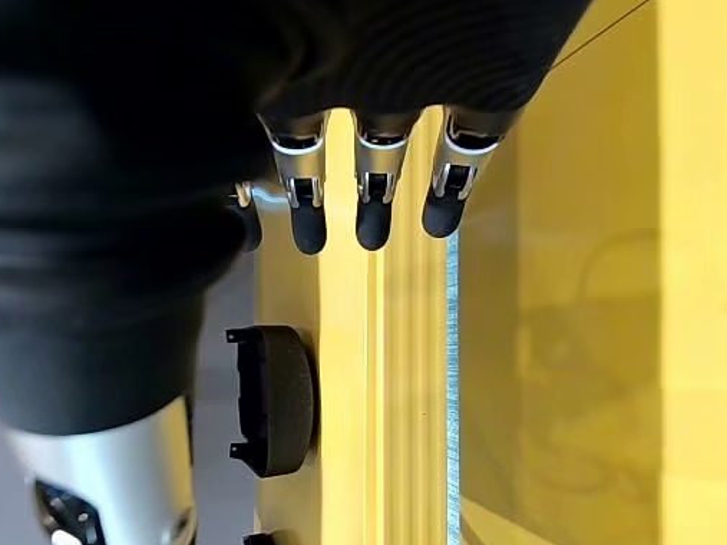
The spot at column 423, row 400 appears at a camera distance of 19.4 centimetres.
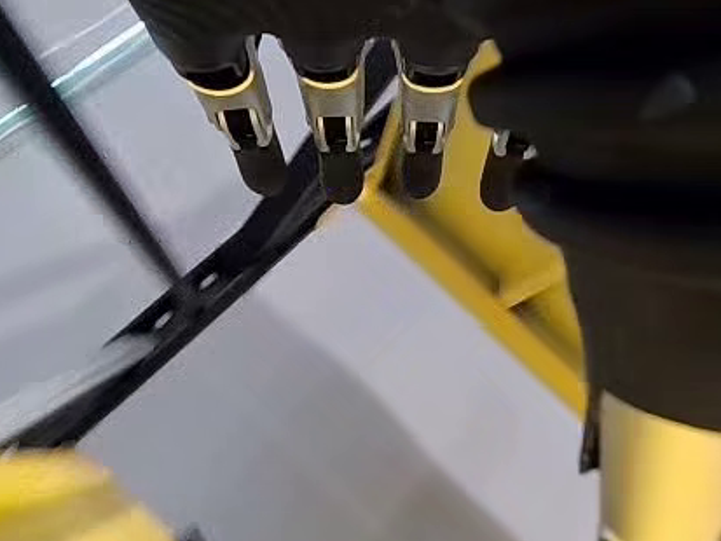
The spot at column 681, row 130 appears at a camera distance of 5.6 centimetres.
